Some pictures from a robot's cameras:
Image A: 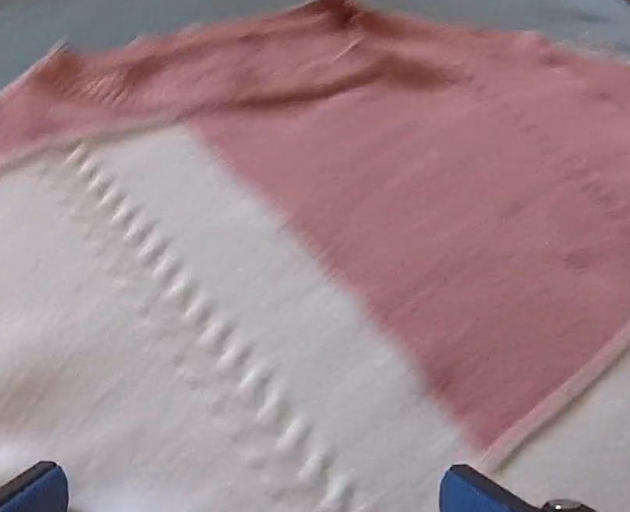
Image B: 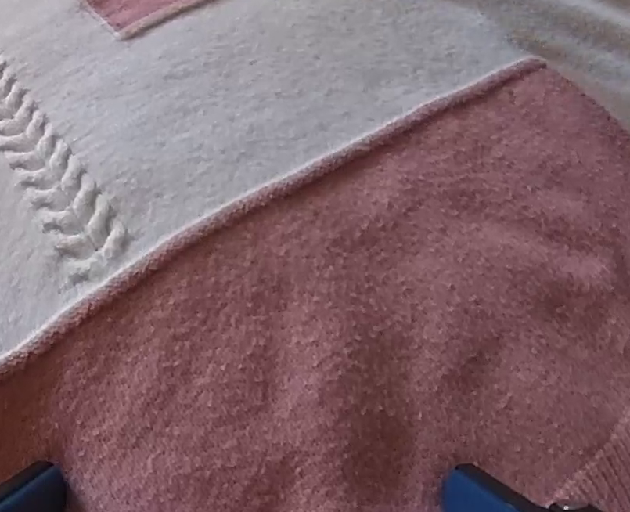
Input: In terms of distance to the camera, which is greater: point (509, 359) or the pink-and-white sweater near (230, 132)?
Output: pink-and-white sweater near (230, 132)
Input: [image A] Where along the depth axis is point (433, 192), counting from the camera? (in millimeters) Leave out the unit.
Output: 258
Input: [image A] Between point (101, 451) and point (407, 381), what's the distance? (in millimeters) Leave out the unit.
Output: 98
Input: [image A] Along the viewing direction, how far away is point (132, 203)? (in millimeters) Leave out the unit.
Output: 217
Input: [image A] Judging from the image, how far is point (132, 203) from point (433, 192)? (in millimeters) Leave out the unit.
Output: 131
